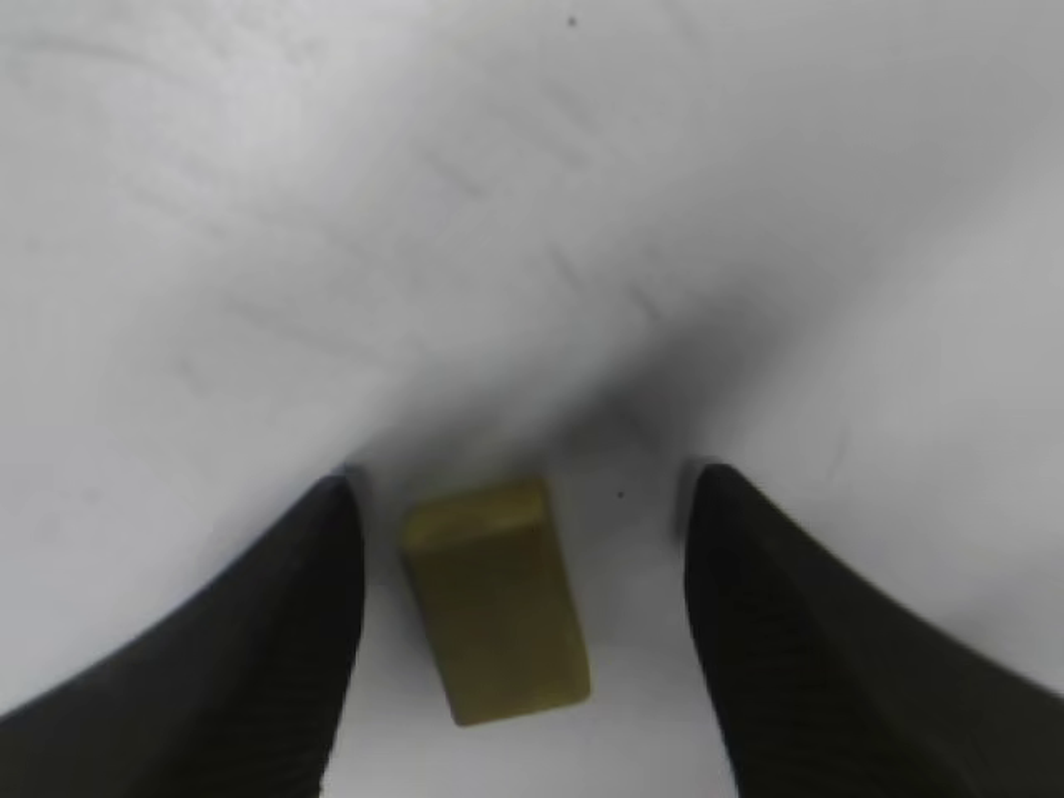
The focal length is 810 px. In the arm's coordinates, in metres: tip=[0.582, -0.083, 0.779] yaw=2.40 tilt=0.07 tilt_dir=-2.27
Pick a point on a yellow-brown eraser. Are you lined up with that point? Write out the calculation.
Yellow-brown eraser: pixel (496, 597)
Where the gripper would land: (528, 540)
Gap right in the picture ≈ -0.005 m
Gap up in the picture ≈ -0.005 m
Picture right, in the arm's axes = (cos(yaw), sin(yaw)) = (cos(2.40), sin(2.40)) = (-0.737, 0.675)
Picture up, in the arm's axes = (-sin(yaw), cos(yaw)) = (-0.675, -0.737)
Move = gap right · picture right + gap up · picture up = -0.005 · (-0.737, 0.675) + (-0.005) · (-0.675, -0.737) = (0.007, 0.000) m
Goal = tip + move = (0.582, -0.083) + (0.007, 0.000) = (0.589, -0.083) m
Length of the move = √(0.007² + 0.000²) = 0.007 m
Lined up (within 0.02 m)? 0.007 < 0.02, so yes
